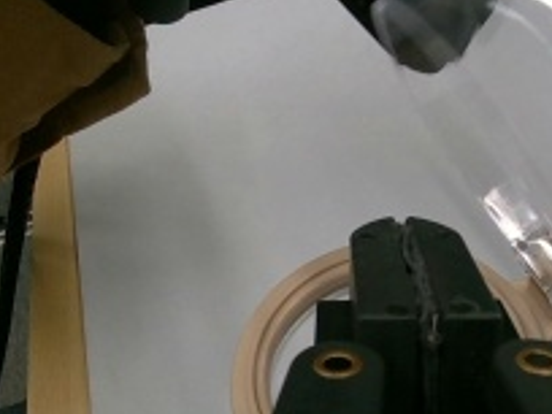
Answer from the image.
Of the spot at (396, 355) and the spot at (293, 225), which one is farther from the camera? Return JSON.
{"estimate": "spot at (293, 225)"}

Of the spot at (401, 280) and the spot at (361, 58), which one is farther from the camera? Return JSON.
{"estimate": "spot at (361, 58)"}

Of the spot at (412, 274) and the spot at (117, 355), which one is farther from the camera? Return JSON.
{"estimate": "spot at (117, 355)"}

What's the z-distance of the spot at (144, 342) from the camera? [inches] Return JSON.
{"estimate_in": 11.3}

